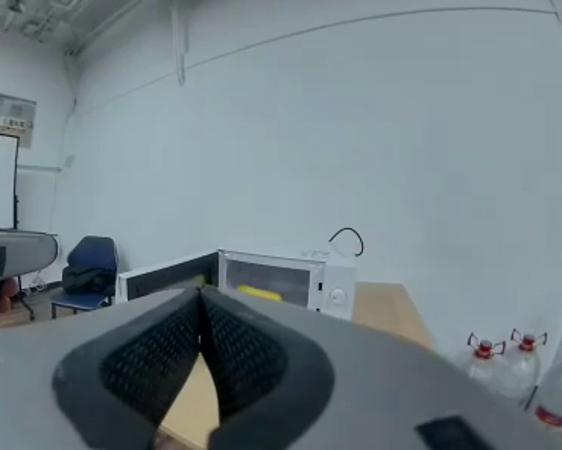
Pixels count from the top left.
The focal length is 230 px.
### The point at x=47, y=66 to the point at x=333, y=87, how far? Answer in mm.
2773 mm

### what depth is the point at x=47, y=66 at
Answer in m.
1.144 m

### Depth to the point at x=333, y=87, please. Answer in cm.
105.1 cm

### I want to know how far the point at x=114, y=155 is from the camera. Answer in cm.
144.6 cm

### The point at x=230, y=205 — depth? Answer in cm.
126.4 cm

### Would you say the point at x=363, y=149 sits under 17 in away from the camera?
no

